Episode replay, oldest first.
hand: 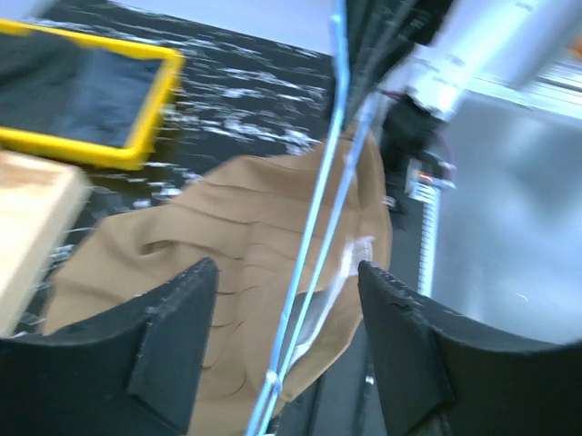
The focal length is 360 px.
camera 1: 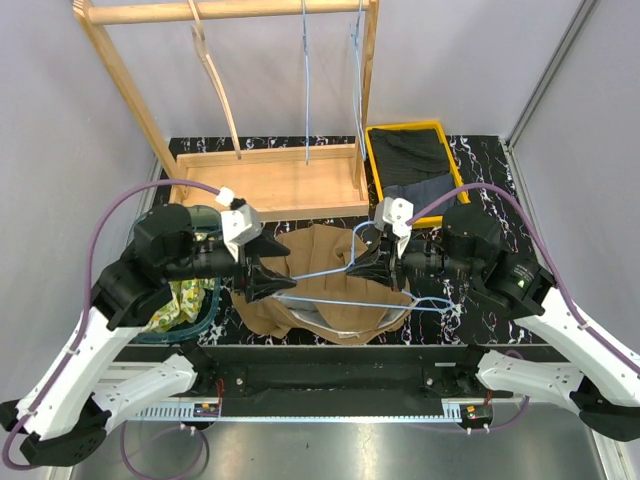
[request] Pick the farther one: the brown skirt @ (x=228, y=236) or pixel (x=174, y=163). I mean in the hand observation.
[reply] Pixel (x=174, y=163).
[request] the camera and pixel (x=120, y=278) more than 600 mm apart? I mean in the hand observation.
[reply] No.
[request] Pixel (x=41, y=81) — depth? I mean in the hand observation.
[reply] 591 mm.
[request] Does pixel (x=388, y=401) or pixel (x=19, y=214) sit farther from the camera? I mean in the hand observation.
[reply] Pixel (x=19, y=214).
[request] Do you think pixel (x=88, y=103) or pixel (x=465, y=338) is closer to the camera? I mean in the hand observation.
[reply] Pixel (x=465, y=338).
